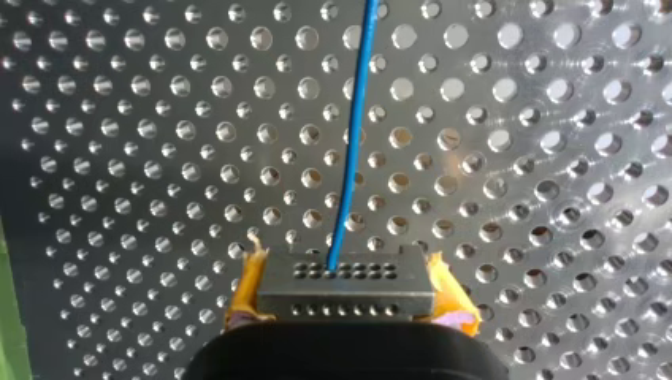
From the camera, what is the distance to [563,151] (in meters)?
0.191

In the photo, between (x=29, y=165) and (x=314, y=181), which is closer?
(x=314, y=181)

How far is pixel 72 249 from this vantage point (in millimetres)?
261

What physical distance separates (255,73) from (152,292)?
13.5cm

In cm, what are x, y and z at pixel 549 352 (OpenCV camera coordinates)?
(9.7, 6.9, 22.1)

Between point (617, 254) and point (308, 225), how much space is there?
0.439 ft

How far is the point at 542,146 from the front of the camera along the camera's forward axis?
0.631 ft

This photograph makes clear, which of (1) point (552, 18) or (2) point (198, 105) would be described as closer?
(1) point (552, 18)

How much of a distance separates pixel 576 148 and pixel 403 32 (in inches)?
3.24

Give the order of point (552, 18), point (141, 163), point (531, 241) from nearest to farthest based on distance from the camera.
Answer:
point (552, 18)
point (531, 241)
point (141, 163)

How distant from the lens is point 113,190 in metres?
0.243

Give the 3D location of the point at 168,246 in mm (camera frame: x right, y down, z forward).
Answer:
(-88, 22, 248)

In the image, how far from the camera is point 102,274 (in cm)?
26.3

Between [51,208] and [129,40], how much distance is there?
0.340 ft

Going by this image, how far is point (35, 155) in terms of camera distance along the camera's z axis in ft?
0.807

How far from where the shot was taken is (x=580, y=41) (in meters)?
0.178

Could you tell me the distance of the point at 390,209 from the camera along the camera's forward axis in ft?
0.704
